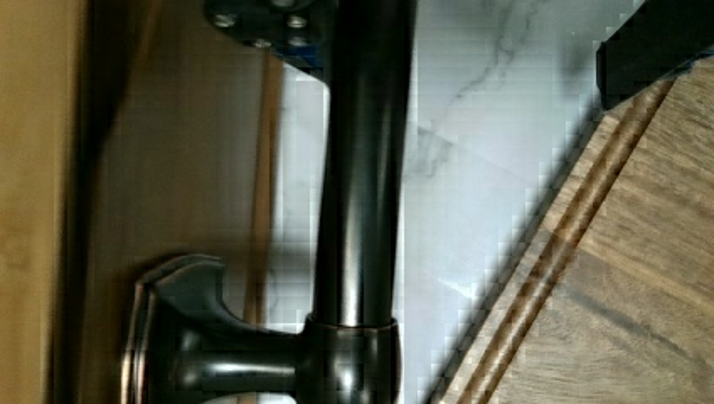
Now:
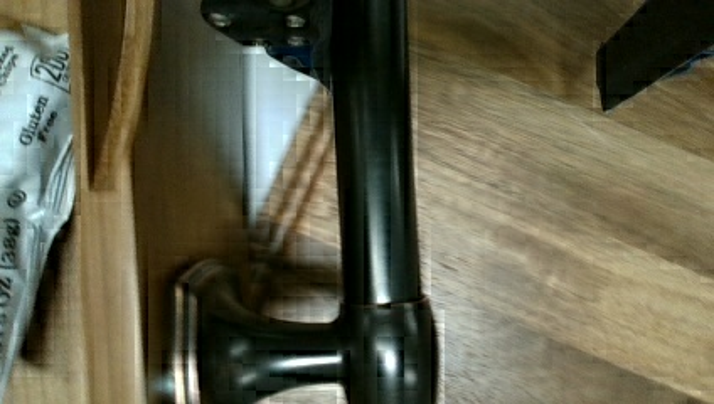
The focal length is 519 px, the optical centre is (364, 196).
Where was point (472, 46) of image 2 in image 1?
out of view
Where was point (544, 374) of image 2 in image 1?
out of view
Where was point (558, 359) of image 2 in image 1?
out of view
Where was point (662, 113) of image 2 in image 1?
out of view
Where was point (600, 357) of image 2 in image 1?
out of view
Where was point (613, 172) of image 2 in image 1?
out of view
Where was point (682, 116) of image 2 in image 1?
out of view
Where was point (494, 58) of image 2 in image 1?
out of view
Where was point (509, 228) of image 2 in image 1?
out of view
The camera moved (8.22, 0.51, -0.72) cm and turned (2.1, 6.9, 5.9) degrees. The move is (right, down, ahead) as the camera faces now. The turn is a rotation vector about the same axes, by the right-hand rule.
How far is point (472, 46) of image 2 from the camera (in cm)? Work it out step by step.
In image 1: out of view, so can't triangulate
Estimated depth ≈ 20.3 cm
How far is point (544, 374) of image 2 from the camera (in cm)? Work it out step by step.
In image 1: out of view, so can't triangulate
Estimated depth ≈ 20.0 cm
